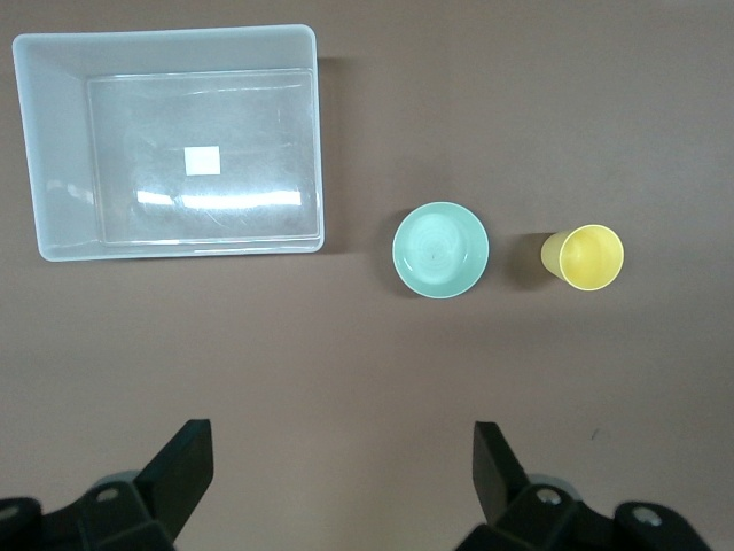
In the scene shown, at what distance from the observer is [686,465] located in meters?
0.637

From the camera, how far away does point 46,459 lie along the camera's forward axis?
62.6 cm

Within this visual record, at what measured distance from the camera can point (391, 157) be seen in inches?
22.83

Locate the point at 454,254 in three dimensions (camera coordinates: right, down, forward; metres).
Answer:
(0.113, -0.035, 0.597)

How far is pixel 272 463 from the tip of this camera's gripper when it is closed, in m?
0.523

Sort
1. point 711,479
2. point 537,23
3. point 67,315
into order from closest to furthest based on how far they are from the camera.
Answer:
point 537,23
point 67,315
point 711,479

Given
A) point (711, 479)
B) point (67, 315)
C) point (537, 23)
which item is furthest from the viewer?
point (711, 479)

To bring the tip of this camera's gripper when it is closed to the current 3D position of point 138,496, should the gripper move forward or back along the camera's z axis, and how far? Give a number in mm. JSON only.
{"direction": "back", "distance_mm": 59}

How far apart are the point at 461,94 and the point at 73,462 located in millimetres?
737

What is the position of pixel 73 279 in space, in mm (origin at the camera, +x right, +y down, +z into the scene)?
(-400, -1, 595)

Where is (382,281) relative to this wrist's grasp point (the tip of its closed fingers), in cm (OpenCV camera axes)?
(2.6, -6.0, 43.6)

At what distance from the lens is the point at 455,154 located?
0.580 m

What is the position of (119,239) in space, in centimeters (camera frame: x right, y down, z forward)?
(-33.5, -5.5, 58.9)

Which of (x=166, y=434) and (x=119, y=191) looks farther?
(x=166, y=434)

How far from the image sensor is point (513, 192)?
588 mm

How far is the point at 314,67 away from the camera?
18.58 inches

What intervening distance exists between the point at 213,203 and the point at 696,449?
2.494 feet

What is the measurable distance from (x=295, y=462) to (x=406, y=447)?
0.160 meters

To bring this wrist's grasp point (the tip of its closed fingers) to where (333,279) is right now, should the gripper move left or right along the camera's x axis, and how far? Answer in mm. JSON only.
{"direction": "left", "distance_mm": 40}

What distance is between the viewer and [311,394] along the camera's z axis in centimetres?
61.8

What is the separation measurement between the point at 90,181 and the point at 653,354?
0.797 m

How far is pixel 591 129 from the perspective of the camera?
578 millimetres

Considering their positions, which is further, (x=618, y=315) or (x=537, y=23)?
(x=618, y=315)

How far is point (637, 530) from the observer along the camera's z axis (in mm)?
91

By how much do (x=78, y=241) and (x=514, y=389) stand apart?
606 mm

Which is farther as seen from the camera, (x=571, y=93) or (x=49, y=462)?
(x=49, y=462)

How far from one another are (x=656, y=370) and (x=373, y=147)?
500mm
